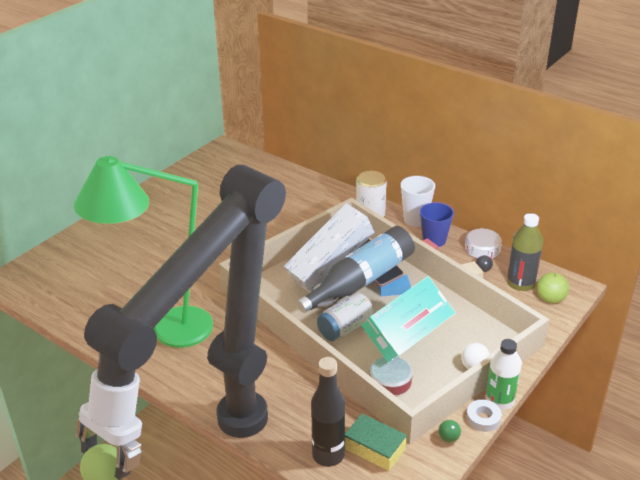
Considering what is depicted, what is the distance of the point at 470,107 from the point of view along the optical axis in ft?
7.350

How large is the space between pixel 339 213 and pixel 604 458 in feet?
3.935

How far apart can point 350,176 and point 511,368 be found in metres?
1.117

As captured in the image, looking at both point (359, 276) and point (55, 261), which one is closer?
point (359, 276)

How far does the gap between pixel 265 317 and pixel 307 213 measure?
43.7cm

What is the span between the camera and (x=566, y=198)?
2.197m

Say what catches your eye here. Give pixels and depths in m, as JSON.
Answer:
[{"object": "ball", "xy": [449, 431], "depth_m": 1.602}, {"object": "cup", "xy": [436, 222], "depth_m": 2.057}]

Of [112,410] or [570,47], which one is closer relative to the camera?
[112,410]

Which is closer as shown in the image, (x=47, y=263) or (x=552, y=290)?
(x=552, y=290)

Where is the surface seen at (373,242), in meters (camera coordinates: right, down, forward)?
(0.117, 0.005, 1.914)

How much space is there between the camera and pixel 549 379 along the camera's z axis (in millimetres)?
2535

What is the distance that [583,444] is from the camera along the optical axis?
2579mm

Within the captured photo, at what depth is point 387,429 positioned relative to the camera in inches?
63.12

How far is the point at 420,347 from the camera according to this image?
1.830m

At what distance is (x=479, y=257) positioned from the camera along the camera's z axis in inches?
79.66

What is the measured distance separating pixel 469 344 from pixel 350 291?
274mm

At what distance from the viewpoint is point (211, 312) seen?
1.930 m

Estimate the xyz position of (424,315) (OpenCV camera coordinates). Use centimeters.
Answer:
(20.8, 15.0, 174.2)
